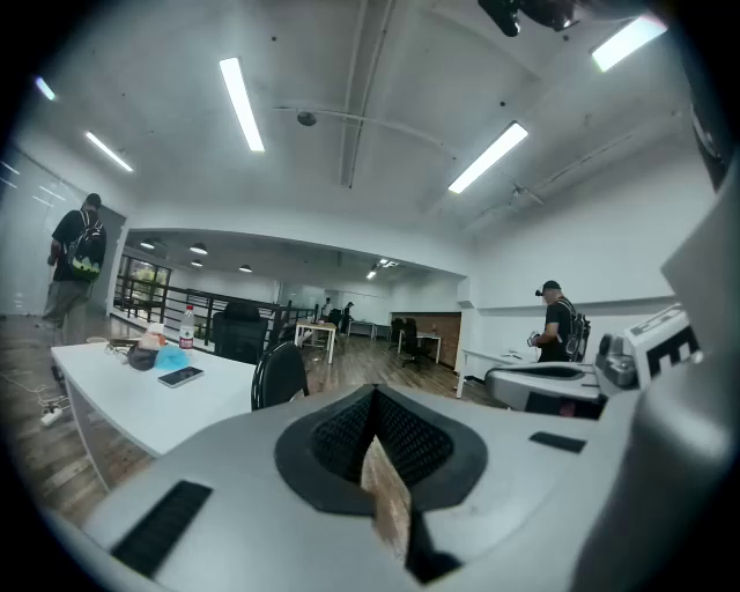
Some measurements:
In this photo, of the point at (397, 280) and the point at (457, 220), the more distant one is the point at (397, 280).
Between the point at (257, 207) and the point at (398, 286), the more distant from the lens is the point at (398, 286).
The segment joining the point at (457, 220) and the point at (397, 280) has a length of 3.0 m.
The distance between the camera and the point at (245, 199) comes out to 2.7 m.
